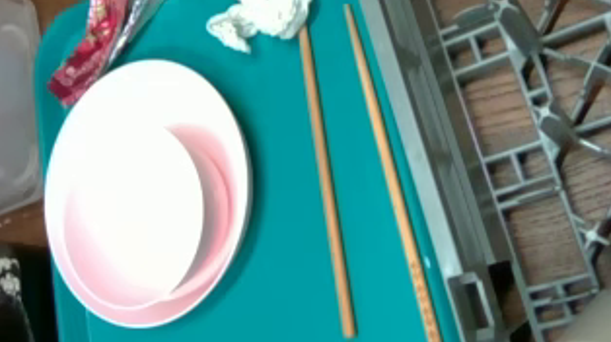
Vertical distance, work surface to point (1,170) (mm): 49
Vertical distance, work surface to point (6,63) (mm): 39
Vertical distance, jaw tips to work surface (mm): 277
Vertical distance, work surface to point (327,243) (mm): 0
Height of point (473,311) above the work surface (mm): 92
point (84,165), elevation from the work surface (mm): 18
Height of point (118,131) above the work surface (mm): 16
